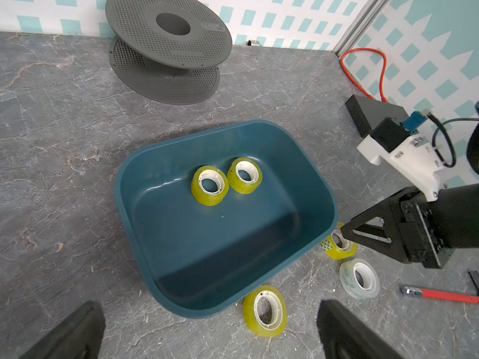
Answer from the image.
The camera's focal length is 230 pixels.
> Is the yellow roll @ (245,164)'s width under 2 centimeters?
Nope
